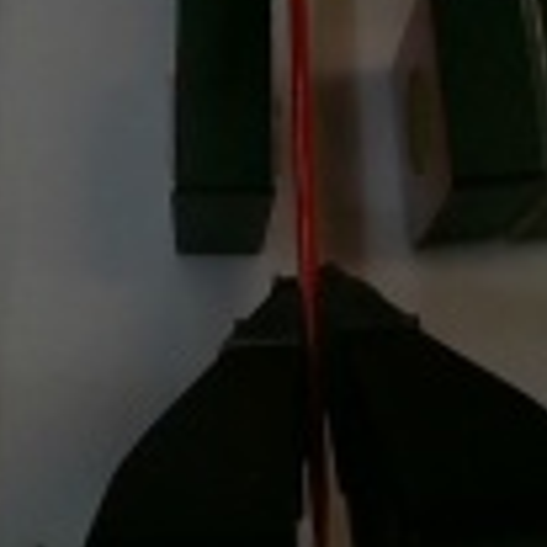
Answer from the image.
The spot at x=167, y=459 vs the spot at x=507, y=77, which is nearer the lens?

The spot at x=167, y=459

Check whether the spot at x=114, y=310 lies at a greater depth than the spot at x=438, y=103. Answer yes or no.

Yes

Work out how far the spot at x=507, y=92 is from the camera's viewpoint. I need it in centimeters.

15.4 centimeters

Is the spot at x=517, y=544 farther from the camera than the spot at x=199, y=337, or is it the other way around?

The spot at x=199, y=337

